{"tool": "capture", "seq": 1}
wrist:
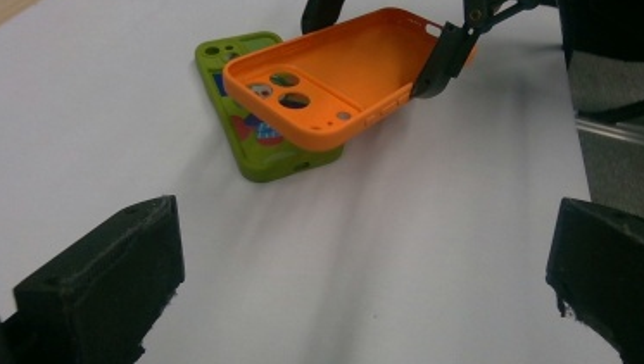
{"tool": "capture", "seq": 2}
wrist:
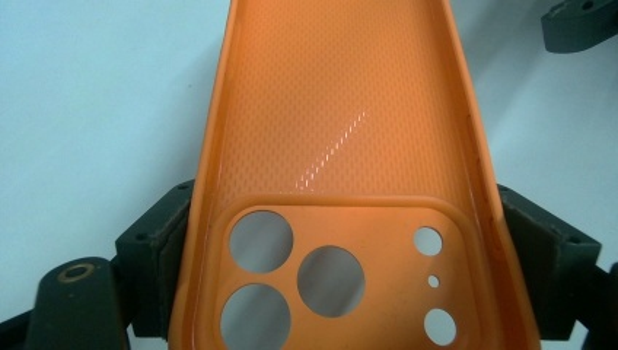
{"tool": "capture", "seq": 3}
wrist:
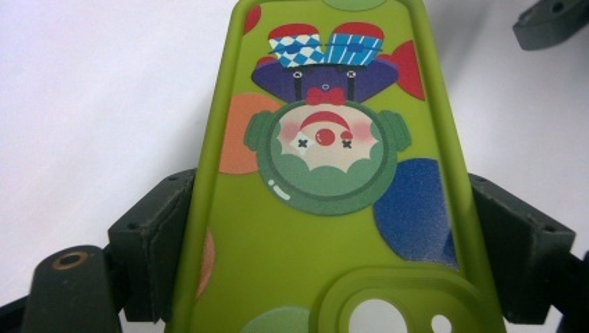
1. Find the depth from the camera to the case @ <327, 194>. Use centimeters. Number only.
7.4
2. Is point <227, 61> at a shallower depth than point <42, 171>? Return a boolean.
true
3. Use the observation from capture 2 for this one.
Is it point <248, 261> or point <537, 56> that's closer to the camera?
point <248, 261>
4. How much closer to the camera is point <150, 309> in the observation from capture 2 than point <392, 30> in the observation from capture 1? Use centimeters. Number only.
19.3
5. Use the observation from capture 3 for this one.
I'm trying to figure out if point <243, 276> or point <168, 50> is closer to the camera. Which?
point <243, 276>
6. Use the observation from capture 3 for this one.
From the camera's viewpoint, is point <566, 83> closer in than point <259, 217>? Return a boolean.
false
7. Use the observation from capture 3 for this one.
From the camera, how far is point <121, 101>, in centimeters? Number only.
19.2
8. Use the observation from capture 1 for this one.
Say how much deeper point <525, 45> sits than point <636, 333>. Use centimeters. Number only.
30.2
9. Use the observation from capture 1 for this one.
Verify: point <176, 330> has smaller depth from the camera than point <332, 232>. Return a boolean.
true
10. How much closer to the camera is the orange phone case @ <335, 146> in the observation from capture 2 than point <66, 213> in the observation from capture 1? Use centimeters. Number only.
13.8
